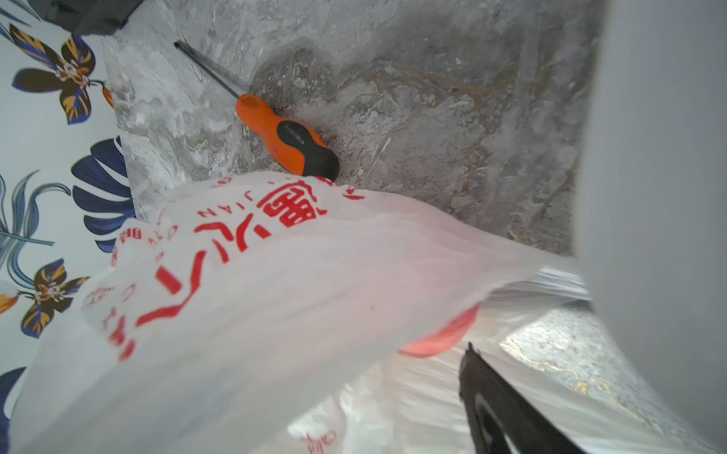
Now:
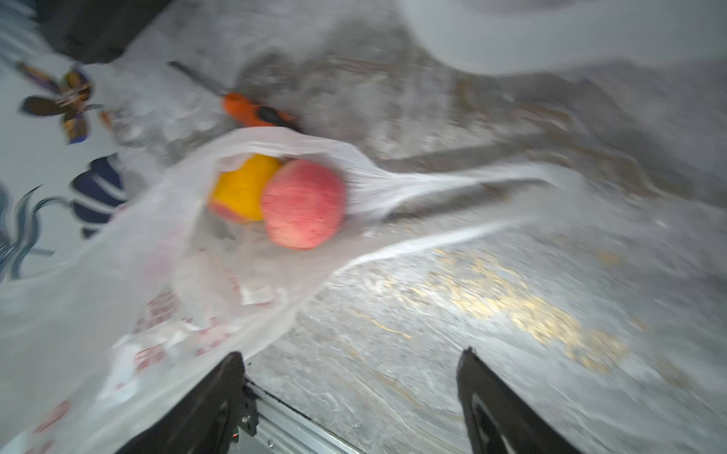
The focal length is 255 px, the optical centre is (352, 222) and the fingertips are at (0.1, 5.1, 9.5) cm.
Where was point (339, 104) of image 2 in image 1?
[393, 131]
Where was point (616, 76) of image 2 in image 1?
out of view
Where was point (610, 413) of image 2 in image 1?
out of view
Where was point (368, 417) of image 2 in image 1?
out of view
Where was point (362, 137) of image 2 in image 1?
[424, 182]
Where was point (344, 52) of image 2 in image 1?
[407, 59]
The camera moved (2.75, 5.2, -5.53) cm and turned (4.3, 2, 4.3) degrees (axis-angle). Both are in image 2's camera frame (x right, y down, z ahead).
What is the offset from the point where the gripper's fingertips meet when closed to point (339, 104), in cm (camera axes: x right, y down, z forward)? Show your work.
Match in image 1: (393, 131)
Lens distortion: small, but non-square pixels can throw off triangulation
Depth by eye ≈ 22.1 cm
Right of the camera ≈ -1.1 cm
Down from the camera ≈ -9.5 cm
Offset = (right, down, depth) − fingertips = (-1.1, -9.5, 22.1) − (0.1, 5.1, 9.5) = (-1.2, -14.6, 12.6) cm
Between the fingers? no
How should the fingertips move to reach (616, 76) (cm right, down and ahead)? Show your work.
Match in image 1: out of view, so can't triangulate
Depth by eye ≈ 13.5 cm
Right of the camera ≈ 14.0 cm
Down from the camera ≈ -7.2 cm
Offset = (right, down, depth) − fingertips = (14.0, -7.2, 13.5) − (0.1, 5.1, 9.5) = (13.9, -12.3, 4.0) cm
Between the fingers? no
